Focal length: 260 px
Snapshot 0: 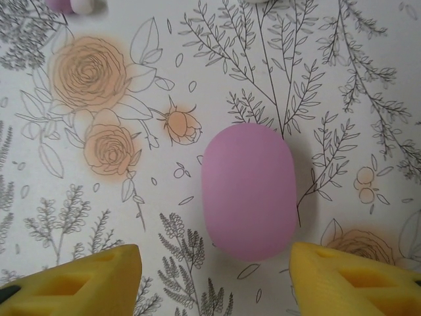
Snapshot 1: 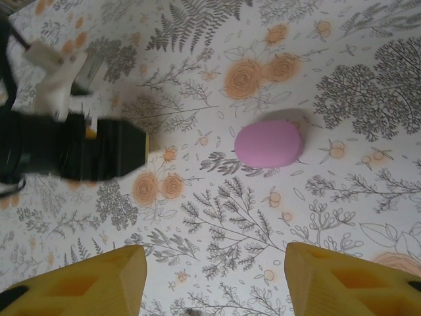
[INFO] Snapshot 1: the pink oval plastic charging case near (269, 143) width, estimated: 4.2 cm.
